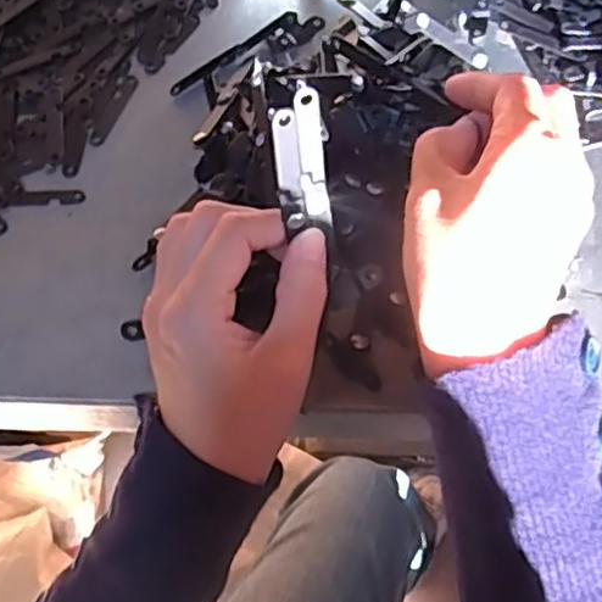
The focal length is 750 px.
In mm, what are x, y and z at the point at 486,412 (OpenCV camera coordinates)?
(63, 38, 255)

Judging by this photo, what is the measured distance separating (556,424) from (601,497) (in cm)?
3.5

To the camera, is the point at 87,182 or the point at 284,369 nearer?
the point at 284,369

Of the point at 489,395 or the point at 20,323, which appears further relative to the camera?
the point at 20,323

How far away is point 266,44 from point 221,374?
9.39 inches

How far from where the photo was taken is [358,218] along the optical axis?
0.335m

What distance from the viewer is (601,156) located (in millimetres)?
390

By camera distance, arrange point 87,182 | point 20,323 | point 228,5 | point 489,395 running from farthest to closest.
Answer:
point 228,5
point 87,182
point 20,323
point 489,395

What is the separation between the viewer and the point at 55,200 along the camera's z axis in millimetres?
384

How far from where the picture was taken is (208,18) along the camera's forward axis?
44.6cm

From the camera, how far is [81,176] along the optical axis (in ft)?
1.287

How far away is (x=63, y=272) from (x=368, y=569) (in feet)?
1.151

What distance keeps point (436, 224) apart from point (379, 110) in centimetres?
8.2

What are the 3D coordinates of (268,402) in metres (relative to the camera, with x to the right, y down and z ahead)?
(-0.012, 0.037, 0.275)

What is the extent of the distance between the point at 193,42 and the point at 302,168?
0.217 metres

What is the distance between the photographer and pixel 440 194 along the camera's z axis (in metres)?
0.268

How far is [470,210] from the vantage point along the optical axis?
257 millimetres

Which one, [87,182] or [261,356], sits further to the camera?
[87,182]

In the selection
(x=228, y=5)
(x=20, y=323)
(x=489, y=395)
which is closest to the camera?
(x=489, y=395)

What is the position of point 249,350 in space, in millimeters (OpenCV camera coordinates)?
(-19, 18, 273)

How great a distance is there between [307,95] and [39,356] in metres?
0.180

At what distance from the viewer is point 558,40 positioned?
1.405 feet

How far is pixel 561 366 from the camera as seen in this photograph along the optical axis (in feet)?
0.870
